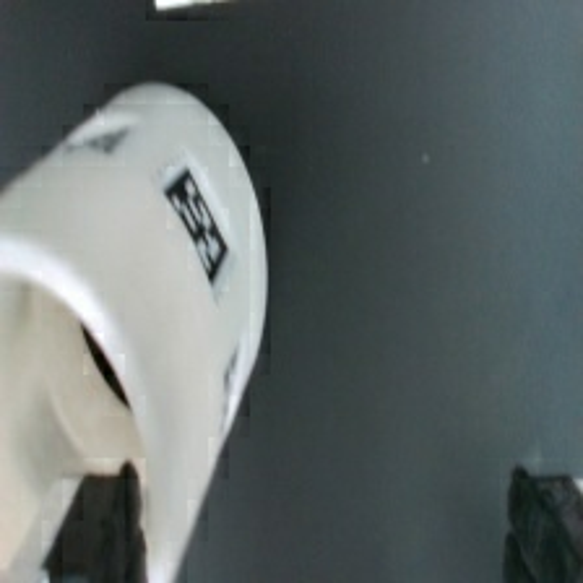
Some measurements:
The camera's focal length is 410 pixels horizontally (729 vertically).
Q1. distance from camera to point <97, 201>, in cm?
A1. 9.7 cm.

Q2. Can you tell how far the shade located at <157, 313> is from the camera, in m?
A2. 0.096 m.

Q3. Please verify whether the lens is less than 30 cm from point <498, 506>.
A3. Yes.

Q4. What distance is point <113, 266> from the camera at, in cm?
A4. 9.0 cm.

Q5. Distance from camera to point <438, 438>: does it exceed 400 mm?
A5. No.

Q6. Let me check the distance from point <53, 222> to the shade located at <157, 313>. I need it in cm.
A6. 2.4 cm.

